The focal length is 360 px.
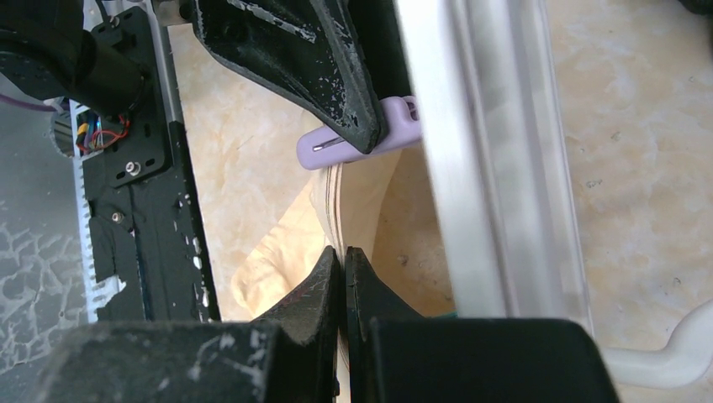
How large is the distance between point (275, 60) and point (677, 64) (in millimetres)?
290

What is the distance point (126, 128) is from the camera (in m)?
0.358

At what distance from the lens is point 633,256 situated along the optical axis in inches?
9.45

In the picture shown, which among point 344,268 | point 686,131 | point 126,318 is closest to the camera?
point 344,268

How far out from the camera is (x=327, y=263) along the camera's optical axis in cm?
12.1

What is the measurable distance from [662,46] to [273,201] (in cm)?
31.9

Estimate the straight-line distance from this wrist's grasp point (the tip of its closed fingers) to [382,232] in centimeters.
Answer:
14.0

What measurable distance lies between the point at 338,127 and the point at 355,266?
0.146ft

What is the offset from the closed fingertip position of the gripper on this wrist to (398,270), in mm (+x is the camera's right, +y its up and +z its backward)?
(35, -31, -129)

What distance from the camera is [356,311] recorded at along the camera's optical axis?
83 millimetres

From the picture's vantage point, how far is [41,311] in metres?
0.351

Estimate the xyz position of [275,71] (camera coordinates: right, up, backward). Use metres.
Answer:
(-0.028, 0.046, -0.126)

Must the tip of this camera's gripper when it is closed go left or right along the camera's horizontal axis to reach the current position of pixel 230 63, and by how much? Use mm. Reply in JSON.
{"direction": "left", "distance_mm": 41}

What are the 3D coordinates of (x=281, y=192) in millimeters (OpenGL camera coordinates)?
(-66, 10, -317)

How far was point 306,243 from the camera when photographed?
29.8cm

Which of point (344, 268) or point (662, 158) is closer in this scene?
point (344, 268)

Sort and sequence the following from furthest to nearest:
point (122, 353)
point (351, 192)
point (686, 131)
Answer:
point (686, 131) → point (351, 192) → point (122, 353)

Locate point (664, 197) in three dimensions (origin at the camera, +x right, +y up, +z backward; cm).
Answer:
(20.7, 0.4, -24.2)

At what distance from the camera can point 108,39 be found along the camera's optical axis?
0.387 metres

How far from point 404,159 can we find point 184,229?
21.0 centimetres

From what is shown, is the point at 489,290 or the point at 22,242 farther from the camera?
the point at 22,242

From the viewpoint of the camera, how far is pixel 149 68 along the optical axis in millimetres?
371

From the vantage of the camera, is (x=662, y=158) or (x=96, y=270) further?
(x=96, y=270)

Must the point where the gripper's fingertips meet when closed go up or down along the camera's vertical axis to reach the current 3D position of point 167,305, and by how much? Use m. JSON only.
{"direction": "down", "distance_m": 0.070}

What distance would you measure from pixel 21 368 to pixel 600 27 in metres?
0.587

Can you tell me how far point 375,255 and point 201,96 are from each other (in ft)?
0.778

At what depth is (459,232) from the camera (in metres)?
0.085
